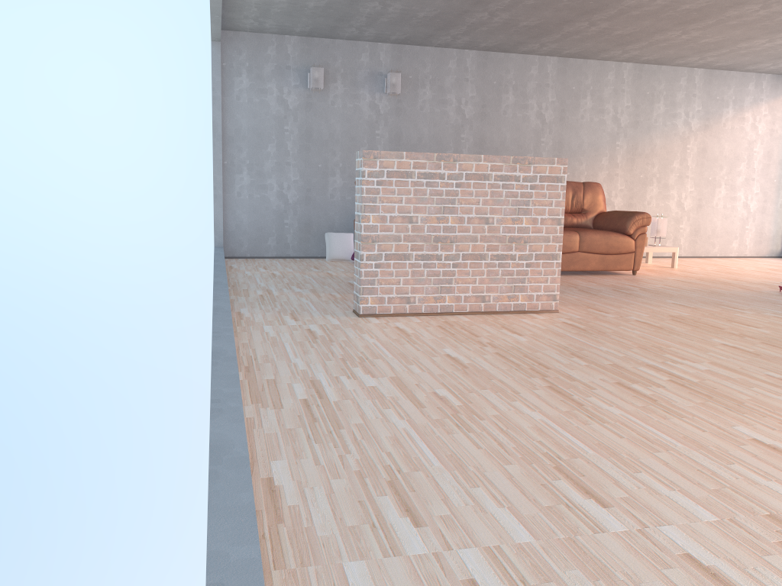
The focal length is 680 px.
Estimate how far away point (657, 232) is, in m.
7.903
